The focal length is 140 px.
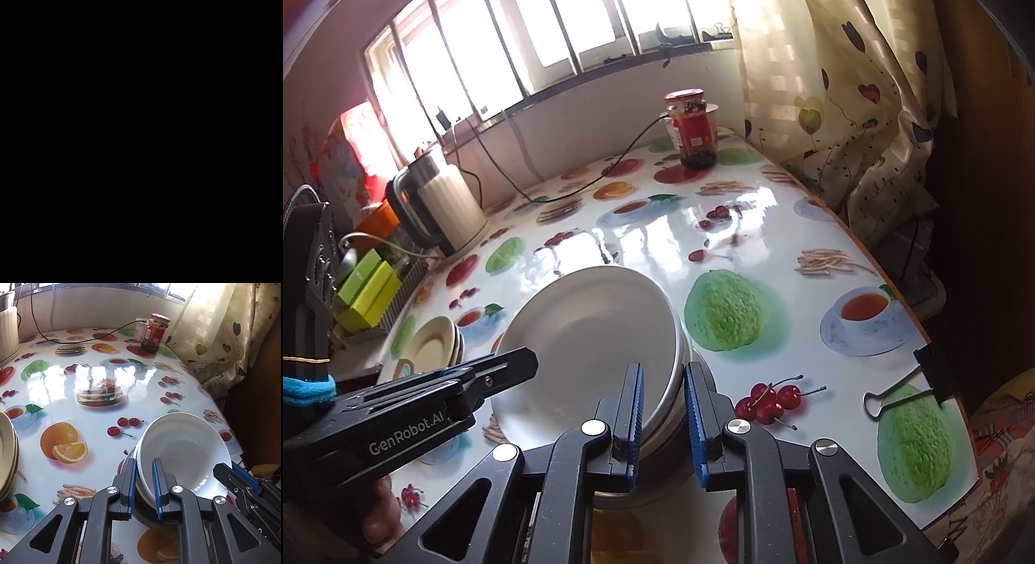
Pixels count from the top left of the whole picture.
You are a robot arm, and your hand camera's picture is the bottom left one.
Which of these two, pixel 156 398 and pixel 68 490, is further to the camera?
pixel 156 398

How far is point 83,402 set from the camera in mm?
240

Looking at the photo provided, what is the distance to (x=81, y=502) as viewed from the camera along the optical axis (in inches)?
2.66

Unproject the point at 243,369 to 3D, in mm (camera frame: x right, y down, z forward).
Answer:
(456, -243, 463)

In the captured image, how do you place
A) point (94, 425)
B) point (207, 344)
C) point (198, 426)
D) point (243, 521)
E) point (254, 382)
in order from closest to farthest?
point (243, 521), point (198, 426), point (94, 425), point (207, 344), point (254, 382)

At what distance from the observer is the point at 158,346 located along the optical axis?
422 millimetres

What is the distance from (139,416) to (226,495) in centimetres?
19.2

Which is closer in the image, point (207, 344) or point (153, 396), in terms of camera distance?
point (153, 396)

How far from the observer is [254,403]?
71.1 cm

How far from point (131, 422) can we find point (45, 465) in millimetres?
160

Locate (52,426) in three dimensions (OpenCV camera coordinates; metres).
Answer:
(-0.145, 0.005, 0.196)

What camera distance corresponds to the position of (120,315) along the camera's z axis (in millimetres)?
466

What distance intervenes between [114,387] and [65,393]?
104 mm

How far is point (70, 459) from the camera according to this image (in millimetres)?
178

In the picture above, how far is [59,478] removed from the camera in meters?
0.158

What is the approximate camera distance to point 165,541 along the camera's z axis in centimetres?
14.1

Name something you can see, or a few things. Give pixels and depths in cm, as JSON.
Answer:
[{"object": "white bowls", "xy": [180, 450], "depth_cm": 15.6}, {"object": "table", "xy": [98, 370], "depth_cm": 30.4}]

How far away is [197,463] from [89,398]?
0.703ft
